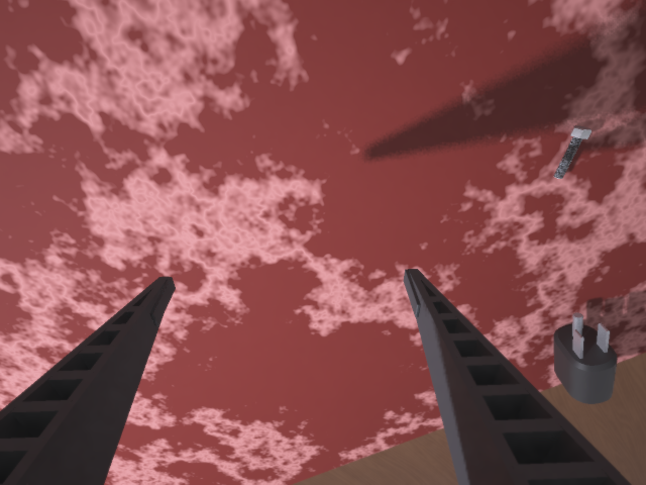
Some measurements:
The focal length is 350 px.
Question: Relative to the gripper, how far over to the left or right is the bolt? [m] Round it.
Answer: Right: 0.12 m

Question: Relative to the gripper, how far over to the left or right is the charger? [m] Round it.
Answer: Right: 0.16 m

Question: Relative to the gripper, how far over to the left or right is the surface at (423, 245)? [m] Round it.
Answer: Right: 0.06 m

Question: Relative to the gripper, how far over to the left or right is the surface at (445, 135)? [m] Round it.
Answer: Right: 0.06 m

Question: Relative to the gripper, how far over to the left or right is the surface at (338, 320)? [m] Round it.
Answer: Right: 0.02 m

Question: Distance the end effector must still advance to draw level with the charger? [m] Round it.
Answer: 0.03 m

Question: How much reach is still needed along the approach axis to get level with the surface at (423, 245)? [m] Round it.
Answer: 0.06 m

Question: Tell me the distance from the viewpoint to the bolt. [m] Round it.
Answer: 0.15 m

